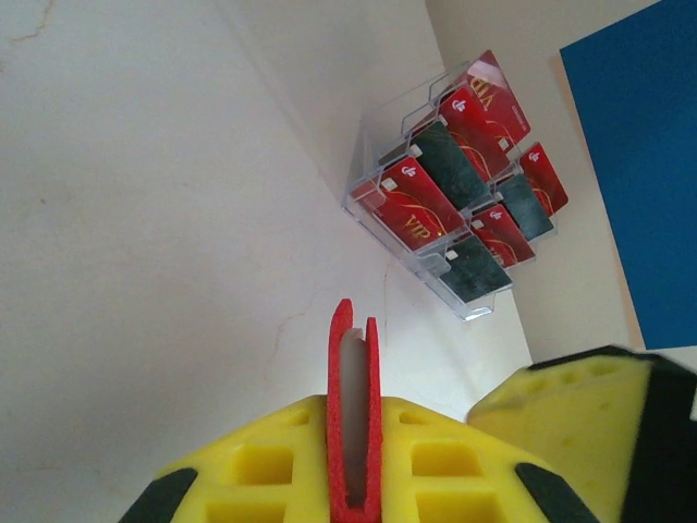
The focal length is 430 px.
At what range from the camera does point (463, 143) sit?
327mm

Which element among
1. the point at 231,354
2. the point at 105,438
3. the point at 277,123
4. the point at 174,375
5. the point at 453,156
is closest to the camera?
the point at 105,438

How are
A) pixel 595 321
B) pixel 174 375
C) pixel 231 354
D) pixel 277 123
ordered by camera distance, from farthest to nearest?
1. pixel 595 321
2. pixel 277 123
3. pixel 231 354
4. pixel 174 375

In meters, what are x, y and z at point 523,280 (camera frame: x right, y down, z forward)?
(0.261, 0.029, 0.640)

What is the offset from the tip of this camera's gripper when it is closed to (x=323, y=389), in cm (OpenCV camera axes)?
(-1.7, 4.2, 16.4)

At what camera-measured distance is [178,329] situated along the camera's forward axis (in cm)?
19.3

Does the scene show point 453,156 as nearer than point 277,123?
No

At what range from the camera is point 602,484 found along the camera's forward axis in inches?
5.55

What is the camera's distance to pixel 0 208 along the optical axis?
0.151 metres

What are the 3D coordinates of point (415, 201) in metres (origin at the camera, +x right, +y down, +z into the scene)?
(0.051, -0.046, 0.327)

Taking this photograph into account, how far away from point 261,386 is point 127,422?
2.70 inches

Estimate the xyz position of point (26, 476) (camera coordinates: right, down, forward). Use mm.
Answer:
(-106, 71, 140)

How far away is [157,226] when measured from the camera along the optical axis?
0.197 meters

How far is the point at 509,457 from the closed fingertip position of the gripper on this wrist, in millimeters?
37

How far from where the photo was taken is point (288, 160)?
10.94 inches

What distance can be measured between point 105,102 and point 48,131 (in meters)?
0.030

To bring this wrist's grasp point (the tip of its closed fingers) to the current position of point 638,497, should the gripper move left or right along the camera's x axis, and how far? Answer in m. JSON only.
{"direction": "right", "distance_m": 0.094}

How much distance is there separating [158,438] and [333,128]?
0.791 feet

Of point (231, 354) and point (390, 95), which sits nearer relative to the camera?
point (231, 354)

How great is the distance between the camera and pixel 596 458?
14.1cm

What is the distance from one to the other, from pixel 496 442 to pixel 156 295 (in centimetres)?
16.2

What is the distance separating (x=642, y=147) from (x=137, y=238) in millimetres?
591

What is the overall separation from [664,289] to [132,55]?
2.069 ft

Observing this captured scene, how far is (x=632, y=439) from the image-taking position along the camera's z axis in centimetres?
13.9

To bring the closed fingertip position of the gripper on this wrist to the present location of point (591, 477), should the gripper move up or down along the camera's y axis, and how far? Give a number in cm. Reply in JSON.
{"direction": "down", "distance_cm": 3.7}

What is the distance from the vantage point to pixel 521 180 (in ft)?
1.194

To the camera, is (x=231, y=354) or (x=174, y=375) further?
(x=231, y=354)
